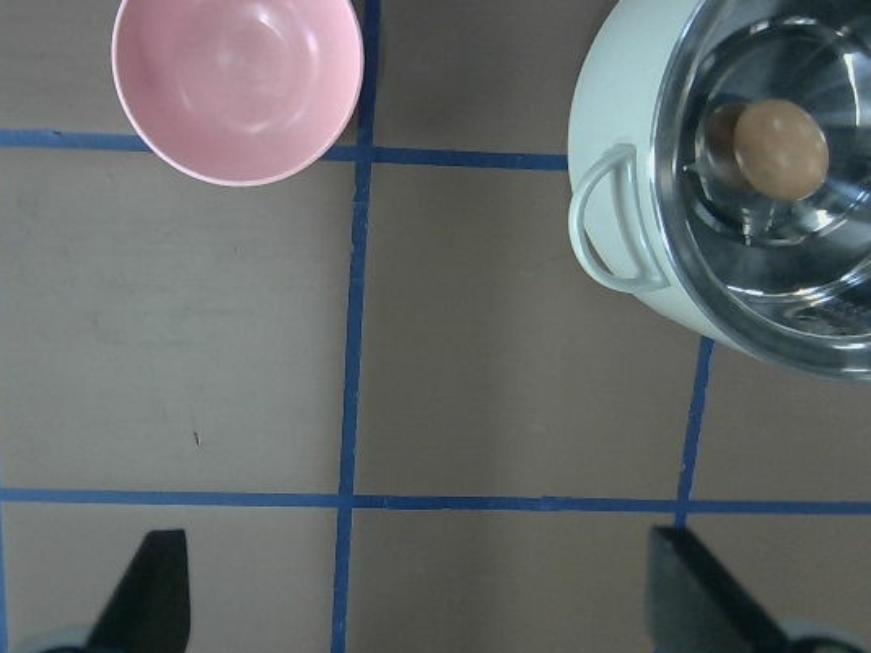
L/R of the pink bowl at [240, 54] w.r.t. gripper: Left.
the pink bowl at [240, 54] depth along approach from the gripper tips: 30.3 cm.
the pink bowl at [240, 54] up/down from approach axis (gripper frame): Up: 15.8 cm.
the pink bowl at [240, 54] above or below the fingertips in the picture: Above.
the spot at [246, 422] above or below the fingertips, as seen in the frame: Above.
